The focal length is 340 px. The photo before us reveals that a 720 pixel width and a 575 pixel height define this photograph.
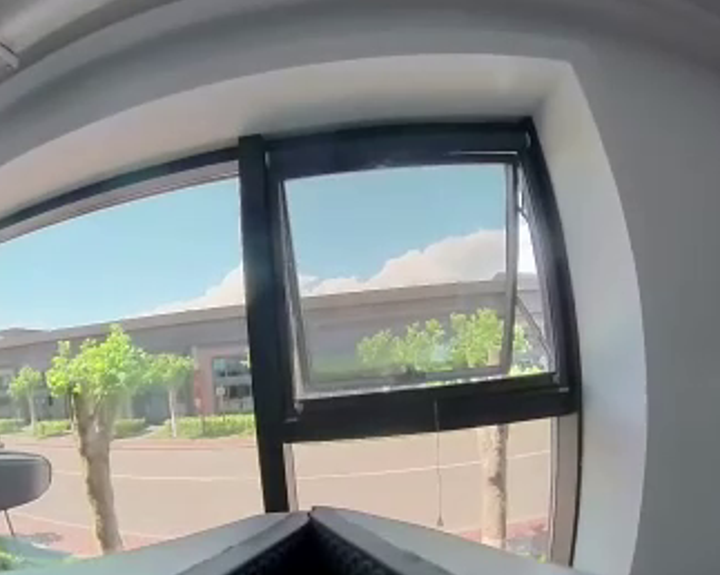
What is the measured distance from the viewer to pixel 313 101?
3.003 feet

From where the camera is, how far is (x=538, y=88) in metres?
0.922

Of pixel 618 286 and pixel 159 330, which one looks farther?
pixel 159 330

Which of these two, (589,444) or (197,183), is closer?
(589,444)

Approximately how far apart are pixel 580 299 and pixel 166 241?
51.62 inches

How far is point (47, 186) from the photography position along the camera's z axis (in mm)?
924

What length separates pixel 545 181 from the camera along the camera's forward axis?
1.025 meters

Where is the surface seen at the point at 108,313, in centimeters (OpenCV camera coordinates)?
(-88.8, 6.4, 100.4)

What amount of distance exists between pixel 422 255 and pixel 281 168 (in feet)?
1.683

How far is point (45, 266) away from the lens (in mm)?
1033

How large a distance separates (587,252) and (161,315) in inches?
51.30

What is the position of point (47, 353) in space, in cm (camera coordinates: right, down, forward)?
(-120.4, 21.1, 97.0)

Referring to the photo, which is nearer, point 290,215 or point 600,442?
point 600,442

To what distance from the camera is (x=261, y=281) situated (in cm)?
92.3

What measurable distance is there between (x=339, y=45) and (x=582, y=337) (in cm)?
101.1

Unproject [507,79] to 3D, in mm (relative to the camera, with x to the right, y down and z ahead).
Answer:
(423, -599, 890)

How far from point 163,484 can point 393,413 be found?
81.8cm

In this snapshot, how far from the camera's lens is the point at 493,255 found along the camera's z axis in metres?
1.093

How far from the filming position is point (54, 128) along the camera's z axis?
0.731 metres

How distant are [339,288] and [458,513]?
0.830 meters

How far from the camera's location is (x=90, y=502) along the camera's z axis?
0.866 meters
